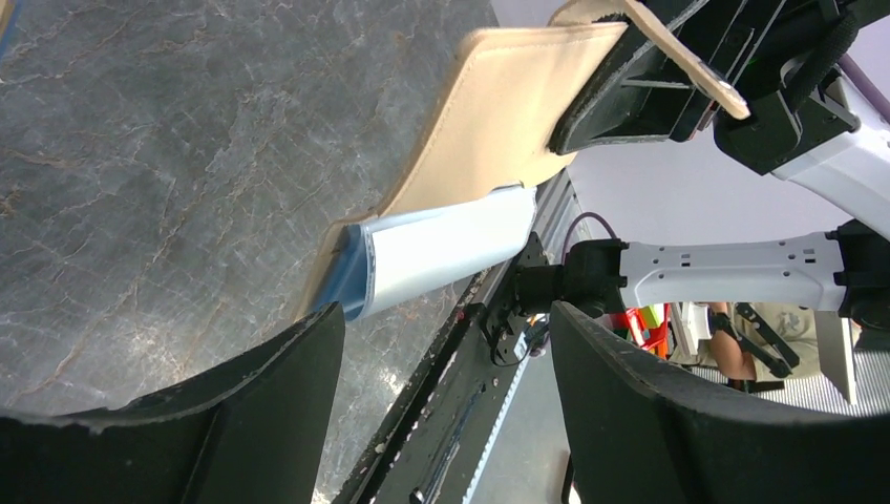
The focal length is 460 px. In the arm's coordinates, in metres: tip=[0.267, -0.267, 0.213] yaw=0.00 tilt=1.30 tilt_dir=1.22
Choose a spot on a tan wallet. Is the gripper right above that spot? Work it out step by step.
Tan wallet: at (524, 67)
Going straight down, the gripper lands at: (183, 336)
Gap right in the picture ≈ -0.026 m, ignoring height (the point only appears right of the landing spot because of the viewpoint)
Gap up in the picture ≈ 0.055 m
Picture right, in the arm's axes = (cos(yaw), sin(yaw)) = (cos(0.00), sin(0.00)) = (1.000, 0.000)
Picture up, in the arm's axes = (-sin(yaw), cos(yaw)) = (0.000, 1.000)
Move = gap right · picture right + gap up · picture up = -0.026 · (1.000, 0.000) + 0.055 · (0.000, 1.000) = (-0.026, 0.055) m
Target = tip + move = (0.267, -0.267) + (-0.026, 0.055) = (0.241, -0.212) m
Distance to move = √((-0.026)² + 0.055²) = 0.061 m
Lined up (within 0.02 m)? 0.061 ≥ 0.02, so no
